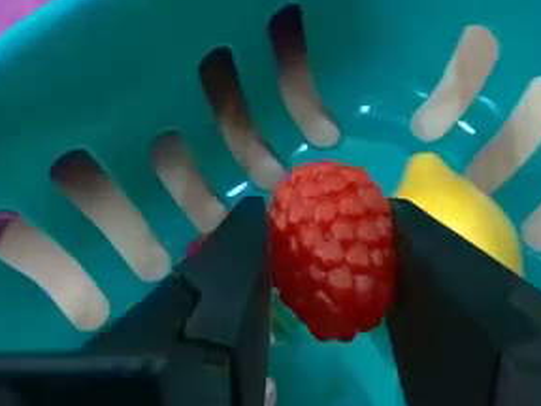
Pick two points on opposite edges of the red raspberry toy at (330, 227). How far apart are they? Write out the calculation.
True span ≈ 2.7 cm
Opposite edges: (328, 162), (336, 338)
Span in the image = √((336 - 328)² + (338 - 162)²) = 176 px
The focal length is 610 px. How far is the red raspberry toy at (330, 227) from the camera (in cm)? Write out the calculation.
Distance = focal length · true span / span in the image = 610 · 2.7 / 176 = 9.4 cm
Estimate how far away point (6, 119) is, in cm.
15.2
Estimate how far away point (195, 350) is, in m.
0.058
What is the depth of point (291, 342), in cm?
20.2
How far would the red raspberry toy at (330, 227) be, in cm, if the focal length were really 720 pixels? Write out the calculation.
Distance = focal length · true span / span in the image = 720 · 2.7 / 176 = 11.0 cm
